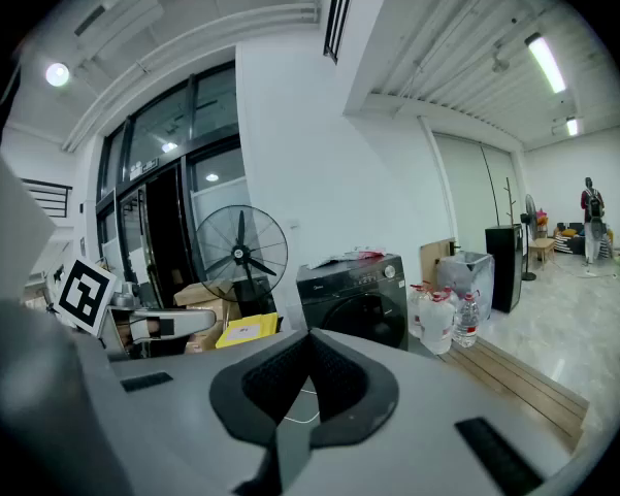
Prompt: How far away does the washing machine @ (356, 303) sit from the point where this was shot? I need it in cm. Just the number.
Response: 73

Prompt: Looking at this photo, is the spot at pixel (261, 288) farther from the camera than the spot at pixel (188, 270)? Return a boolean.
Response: false

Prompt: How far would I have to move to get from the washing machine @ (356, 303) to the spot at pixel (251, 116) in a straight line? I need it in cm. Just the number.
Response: 210

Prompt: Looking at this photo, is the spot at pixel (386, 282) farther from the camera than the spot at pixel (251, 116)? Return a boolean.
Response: false

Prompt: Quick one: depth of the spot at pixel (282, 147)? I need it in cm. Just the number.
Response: 143

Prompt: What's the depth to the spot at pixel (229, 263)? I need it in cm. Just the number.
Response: 114

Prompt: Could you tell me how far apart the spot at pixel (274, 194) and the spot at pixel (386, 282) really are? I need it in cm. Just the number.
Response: 123

